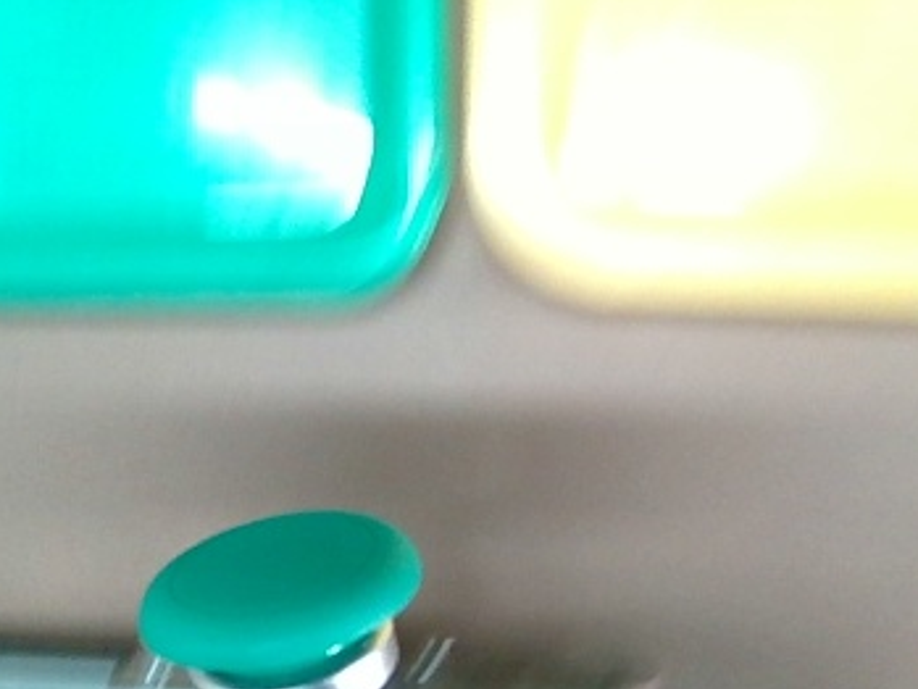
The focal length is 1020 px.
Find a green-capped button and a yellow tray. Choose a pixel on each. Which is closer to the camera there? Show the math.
Green-capped button: pixel (264, 606), depth ≈ 13.1 cm
Yellow tray: pixel (866, 48), depth ≈ 25.4 cm
Depths: 13.1 < 25.4
Closer: green-capped button
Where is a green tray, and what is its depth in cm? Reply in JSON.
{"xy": [106, 53], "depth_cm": 26.7}
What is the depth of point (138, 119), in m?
0.268
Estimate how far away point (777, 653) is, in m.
0.276
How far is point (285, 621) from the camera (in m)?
0.127
